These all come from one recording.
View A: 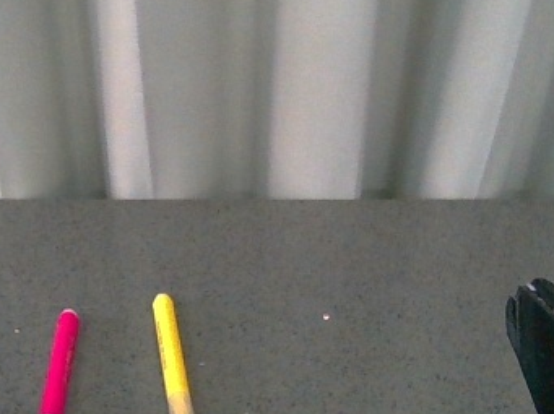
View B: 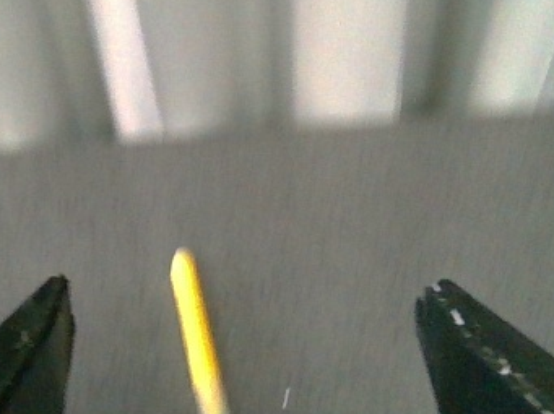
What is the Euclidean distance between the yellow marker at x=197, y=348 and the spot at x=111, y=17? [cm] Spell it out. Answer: twenty-six centimetres
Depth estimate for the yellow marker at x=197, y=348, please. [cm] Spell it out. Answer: forty centimetres
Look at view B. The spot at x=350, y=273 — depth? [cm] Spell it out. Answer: forty-five centimetres
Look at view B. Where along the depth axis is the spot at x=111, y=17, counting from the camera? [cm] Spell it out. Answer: forty-nine centimetres
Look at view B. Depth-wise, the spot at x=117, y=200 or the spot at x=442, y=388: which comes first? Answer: the spot at x=442, y=388
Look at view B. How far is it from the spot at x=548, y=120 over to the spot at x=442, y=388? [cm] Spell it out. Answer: fifty-one centimetres
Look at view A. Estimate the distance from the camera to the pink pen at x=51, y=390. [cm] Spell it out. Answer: forty-three centimetres
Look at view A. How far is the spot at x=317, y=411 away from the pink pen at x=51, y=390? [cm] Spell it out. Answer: eighteen centimetres
